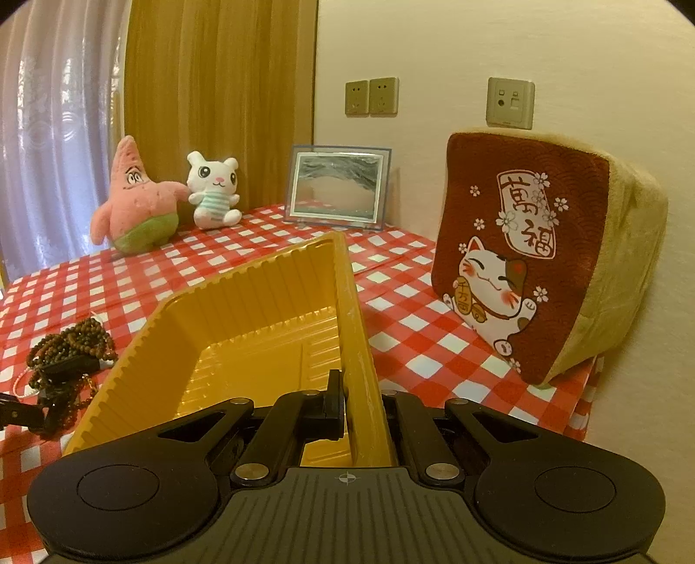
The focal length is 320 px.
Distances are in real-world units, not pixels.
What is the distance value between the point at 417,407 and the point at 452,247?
1.109 ft

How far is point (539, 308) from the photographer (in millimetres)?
264

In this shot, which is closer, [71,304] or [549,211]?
[549,211]

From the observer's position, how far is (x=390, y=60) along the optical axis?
0.556m

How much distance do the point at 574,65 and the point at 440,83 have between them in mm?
265

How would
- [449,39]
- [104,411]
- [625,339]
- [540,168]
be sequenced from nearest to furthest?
1. [104,411]
2. [540,168]
3. [625,339]
4. [449,39]

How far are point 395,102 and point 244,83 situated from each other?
374 millimetres

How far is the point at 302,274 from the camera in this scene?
0.910 feet

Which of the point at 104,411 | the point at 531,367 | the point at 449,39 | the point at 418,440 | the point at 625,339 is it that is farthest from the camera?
the point at 449,39

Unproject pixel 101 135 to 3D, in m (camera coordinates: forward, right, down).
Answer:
(1.009, -1.118, -0.747)

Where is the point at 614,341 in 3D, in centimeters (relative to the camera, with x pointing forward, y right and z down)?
(29.0, 32.0, 5.0)

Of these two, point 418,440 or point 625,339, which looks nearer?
point 418,440

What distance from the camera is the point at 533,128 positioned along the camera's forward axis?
401 mm

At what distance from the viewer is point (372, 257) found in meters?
0.547

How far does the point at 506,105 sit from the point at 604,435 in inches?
23.76

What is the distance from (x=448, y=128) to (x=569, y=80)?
256 mm

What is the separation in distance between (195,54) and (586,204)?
0.798 metres

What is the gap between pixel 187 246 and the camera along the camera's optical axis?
591 millimetres

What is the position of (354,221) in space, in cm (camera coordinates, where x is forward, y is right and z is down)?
(66.0, 1.4, -16.1)

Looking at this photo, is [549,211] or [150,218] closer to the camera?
[549,211]

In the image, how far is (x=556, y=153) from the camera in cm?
21.2

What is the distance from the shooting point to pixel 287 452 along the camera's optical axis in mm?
65

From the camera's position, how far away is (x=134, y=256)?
1.807 ft
